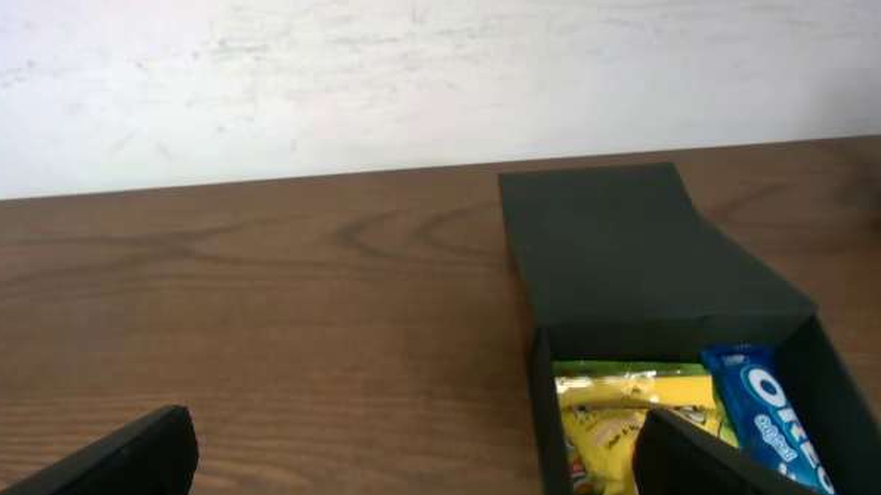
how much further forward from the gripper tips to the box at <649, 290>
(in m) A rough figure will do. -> 0.27 m
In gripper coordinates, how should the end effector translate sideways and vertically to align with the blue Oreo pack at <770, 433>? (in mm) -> right: 249 mm, down: 177 mm
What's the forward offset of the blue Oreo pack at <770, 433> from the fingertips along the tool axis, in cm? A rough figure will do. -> 17 cm
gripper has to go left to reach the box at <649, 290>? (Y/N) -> N
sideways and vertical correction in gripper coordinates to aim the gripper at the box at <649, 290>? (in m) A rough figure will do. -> right: 0.19 m, down: 0.12 m
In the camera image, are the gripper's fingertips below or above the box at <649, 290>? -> below
